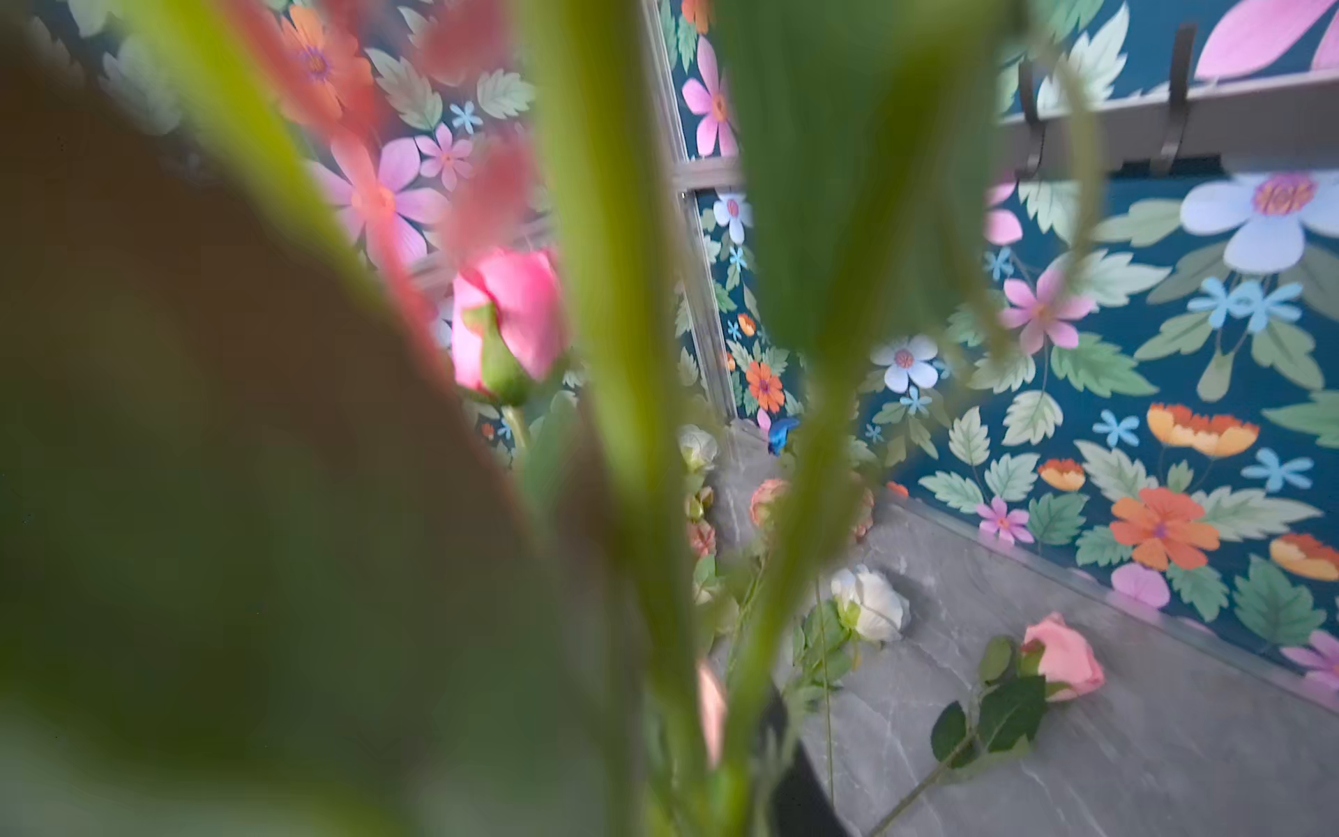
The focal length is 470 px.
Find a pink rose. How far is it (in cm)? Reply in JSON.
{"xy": [1067, 664], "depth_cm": 38.3}
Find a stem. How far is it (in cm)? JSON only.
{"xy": [941, 768], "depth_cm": 36.4}
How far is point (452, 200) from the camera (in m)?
0.551
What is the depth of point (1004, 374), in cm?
46.9
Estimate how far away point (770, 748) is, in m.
0.070
